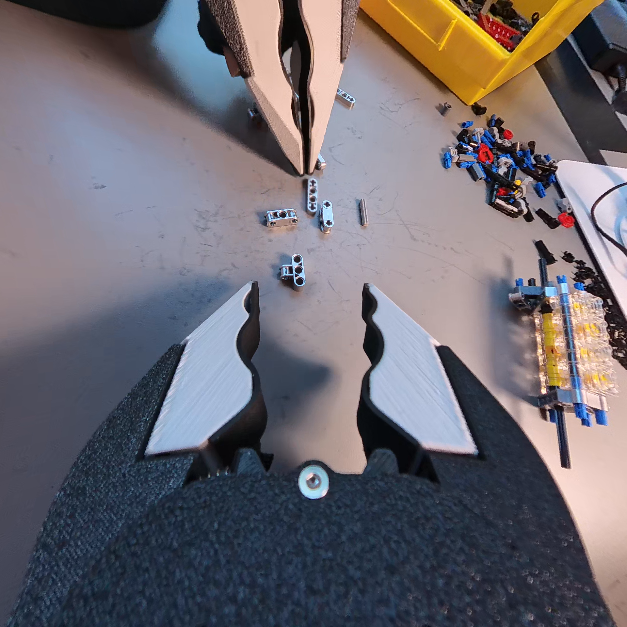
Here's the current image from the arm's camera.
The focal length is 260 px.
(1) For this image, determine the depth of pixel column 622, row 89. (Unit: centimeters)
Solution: 38.1 centimeters
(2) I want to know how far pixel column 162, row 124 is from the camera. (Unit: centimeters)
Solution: 19.2 centimeters
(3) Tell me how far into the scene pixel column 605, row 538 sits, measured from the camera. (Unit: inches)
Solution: 6.6 inches
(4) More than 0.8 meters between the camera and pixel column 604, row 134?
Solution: no
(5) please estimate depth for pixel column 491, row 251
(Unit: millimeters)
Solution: 226 millimeters
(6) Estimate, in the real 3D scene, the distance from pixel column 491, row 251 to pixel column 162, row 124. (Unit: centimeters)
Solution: 27.8 centimeters
